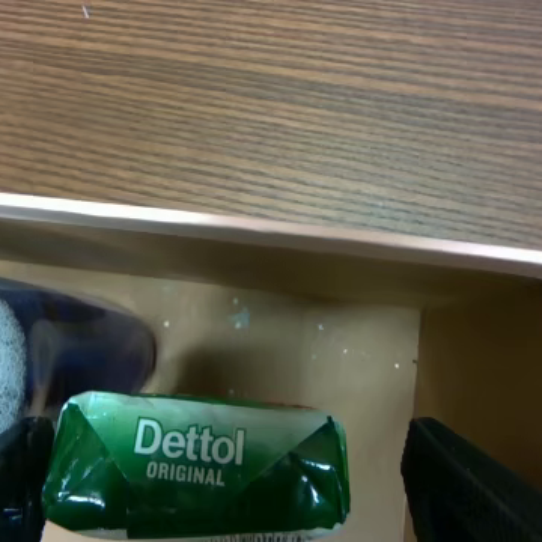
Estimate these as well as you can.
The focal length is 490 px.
Gripper aimed at the container at (381, 328), within 4.3 cm? Reply YES or NO. Answer: NO
please estimate depth for the container at (381, 328) Answer: 17.8 cm
Estimate how far the green Dettol soap bar sits to the left or right of the gripper tips. Answer: 0.7 cm left
